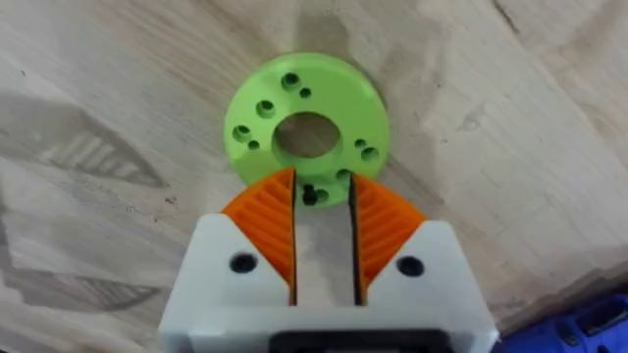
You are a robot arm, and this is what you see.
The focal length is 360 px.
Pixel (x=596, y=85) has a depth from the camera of 20 cm.
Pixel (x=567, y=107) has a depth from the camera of 20 cm.
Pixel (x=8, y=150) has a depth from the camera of 21 cm.
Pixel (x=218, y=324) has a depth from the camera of 10 cm.
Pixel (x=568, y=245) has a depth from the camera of 26 cm.
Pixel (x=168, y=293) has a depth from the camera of 28 cm.
